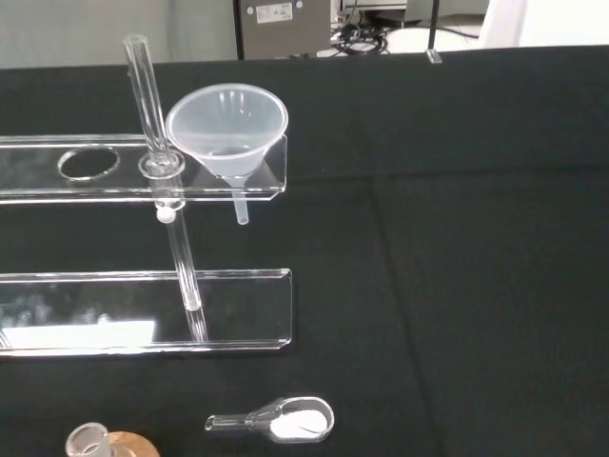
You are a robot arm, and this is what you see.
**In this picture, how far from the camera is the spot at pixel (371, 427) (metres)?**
approximately 0.493 metres

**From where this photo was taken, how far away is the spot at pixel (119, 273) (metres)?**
approximately 0.617 metres

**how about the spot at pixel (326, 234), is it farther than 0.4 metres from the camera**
yes

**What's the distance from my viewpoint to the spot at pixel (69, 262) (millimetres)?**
approximately 629 millimetres

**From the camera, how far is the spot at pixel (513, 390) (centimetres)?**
approximately 52.1 centimetres

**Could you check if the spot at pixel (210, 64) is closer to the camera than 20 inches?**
no

